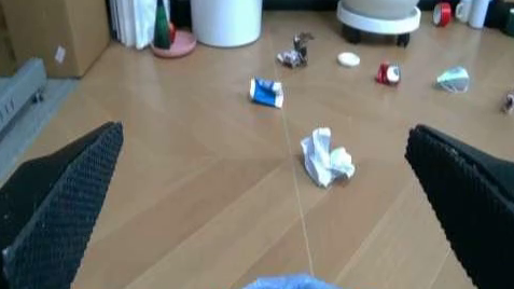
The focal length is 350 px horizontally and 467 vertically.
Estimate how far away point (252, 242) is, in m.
0.781
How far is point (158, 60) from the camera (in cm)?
151.9
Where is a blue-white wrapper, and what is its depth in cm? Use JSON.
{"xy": [266, 92], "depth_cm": 121.9}
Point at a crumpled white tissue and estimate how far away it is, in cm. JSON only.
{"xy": [325, 157], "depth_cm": 92.4}
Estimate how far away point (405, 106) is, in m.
1.223
